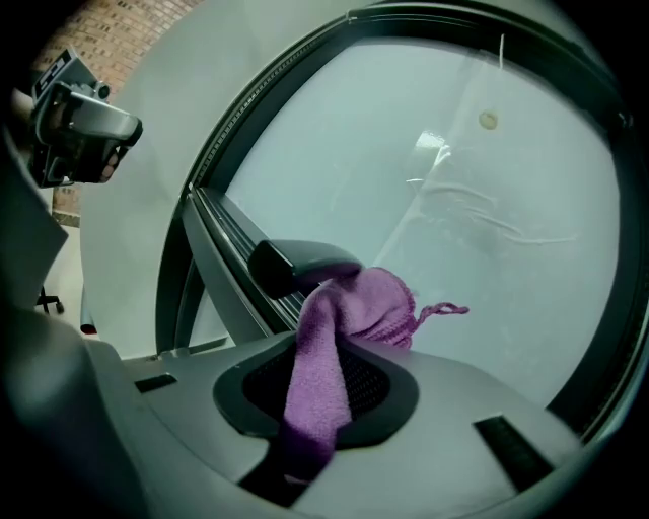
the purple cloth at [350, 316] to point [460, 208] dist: 17.4cm
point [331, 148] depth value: 22.8cm
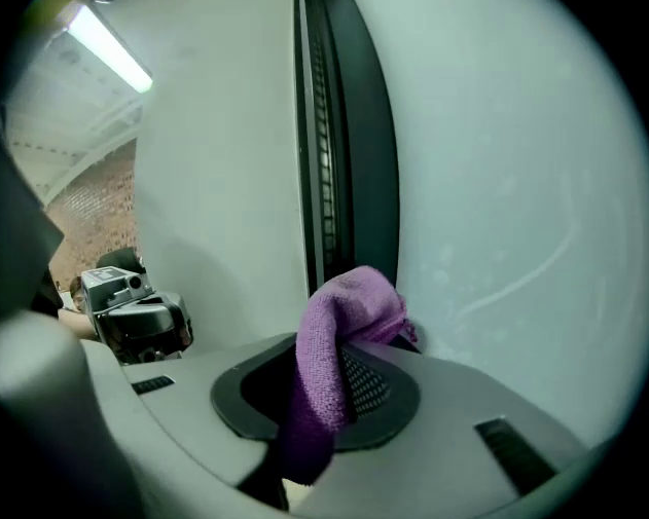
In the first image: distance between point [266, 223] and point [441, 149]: 30.7cm
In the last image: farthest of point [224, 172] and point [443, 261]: point [224, 172]
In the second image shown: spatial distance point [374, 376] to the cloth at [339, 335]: 4.1cm
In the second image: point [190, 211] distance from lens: 20.9cm
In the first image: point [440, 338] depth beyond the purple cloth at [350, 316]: 3.4cm
